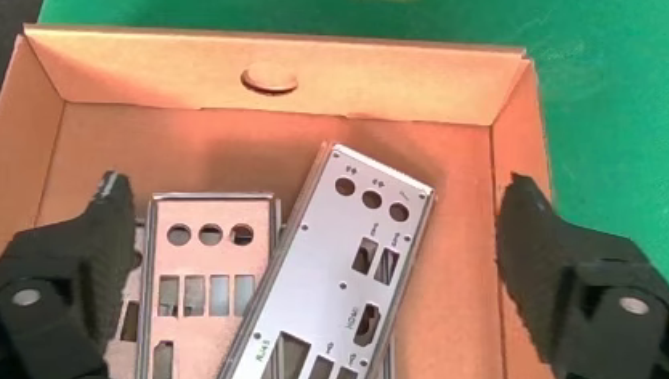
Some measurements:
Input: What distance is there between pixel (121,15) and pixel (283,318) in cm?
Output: 15.4
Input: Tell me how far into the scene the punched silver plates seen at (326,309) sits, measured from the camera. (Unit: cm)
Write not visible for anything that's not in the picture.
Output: 23.5
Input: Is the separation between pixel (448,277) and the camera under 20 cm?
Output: no
